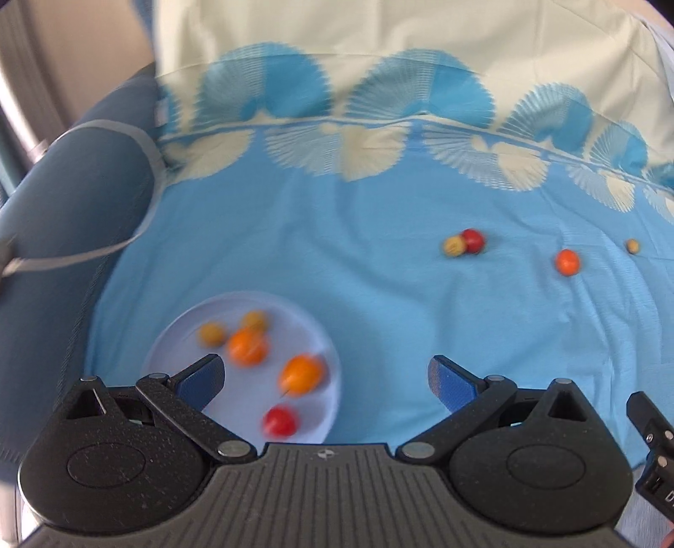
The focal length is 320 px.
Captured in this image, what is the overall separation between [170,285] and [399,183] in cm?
34.5

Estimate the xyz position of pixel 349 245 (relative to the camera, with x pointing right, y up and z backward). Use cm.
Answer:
(2.5, 4.4, -37.6)

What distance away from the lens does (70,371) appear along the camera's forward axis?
0.255 m

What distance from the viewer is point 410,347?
30.3 centimetres

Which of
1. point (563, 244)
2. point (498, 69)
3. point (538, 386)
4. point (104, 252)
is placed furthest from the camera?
point (498, 69)

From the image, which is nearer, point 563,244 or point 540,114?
point 563,244

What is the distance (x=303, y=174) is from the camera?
440 millimetres

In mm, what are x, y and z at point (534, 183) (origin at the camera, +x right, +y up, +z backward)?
(355, 171, -437)

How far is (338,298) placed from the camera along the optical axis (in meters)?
0.336

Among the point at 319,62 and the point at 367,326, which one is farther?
the point at 319,62

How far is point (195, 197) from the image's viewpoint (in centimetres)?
43.9

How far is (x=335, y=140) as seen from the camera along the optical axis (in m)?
0.476

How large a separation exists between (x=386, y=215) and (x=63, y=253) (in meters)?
0.409

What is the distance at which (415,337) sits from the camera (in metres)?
0.308

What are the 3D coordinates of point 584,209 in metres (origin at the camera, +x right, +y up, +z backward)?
(0.451, 0.128, -0.406)

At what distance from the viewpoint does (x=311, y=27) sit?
38.6 cm

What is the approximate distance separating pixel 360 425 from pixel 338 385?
44mm

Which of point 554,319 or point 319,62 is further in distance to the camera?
point 319,62

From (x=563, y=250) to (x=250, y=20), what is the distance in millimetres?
596

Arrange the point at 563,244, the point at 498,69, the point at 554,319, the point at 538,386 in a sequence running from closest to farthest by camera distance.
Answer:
1. the point at 538,386
2. the point at 554,319
3. the point at 563,244
4. the point at 498,69

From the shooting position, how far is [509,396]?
0.255ft

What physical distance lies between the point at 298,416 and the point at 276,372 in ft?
0.160

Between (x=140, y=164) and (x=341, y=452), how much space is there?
1.664 ft
